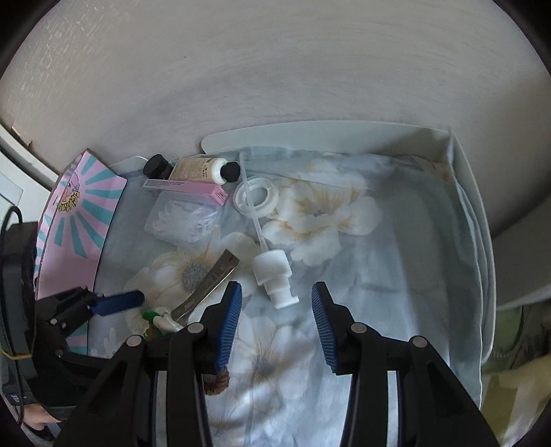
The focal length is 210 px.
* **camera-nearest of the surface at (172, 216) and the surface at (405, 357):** The surface at (405, 357)
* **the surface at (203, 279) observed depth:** 18.0 centimetres
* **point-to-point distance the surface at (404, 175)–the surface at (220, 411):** 26.4 centimetres
